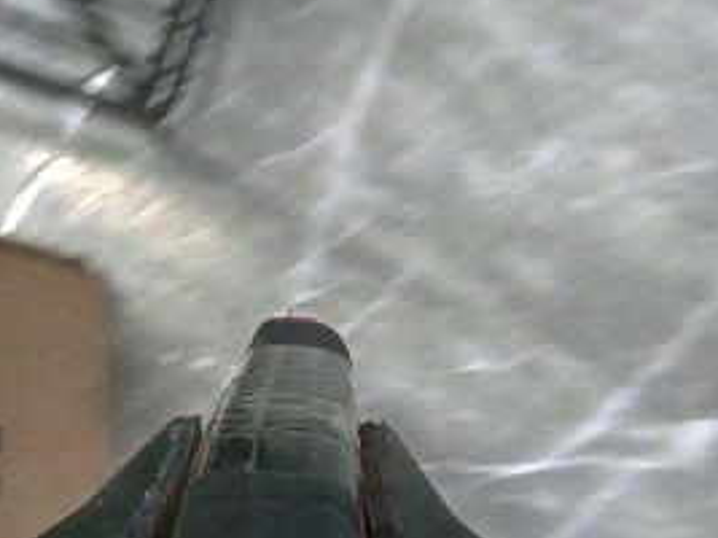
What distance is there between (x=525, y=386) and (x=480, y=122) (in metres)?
0.09

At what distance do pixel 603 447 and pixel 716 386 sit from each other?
4.3 centimetres

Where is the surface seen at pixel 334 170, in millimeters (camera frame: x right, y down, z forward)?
(-8, -32, 354)

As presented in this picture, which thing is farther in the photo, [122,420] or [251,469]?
[122,420]

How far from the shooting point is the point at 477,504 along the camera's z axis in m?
0.35

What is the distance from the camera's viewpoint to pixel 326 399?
13.0cm

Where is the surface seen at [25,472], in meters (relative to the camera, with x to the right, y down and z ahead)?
(-0.084, 0.051, 0.260)

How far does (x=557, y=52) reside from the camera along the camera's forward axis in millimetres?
361

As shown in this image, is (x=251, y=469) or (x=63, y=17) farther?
(x=63, y=17)

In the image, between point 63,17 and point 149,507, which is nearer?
point 149,507

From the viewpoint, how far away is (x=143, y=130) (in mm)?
352

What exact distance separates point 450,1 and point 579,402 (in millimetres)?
141

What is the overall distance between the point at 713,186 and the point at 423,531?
28.6 cm

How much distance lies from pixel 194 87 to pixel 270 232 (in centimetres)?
5.5

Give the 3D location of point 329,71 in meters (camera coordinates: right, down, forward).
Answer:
(-0.010, -0.066, 0.357)

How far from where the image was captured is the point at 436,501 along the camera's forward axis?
0.367 feet

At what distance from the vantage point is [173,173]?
351 mm

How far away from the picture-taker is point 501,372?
352mm

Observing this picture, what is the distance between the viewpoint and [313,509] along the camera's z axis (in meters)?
0.10

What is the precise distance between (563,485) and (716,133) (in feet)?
0.42

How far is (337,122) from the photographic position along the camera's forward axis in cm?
35.5
